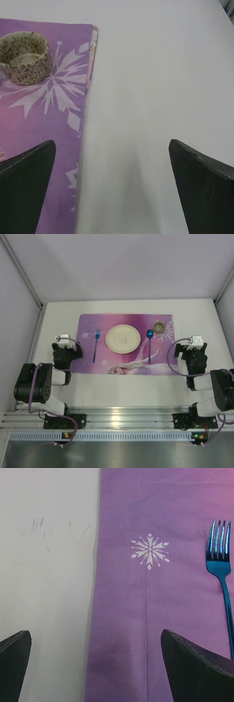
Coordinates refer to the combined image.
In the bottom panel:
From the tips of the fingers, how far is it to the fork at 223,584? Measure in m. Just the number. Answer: 0.147
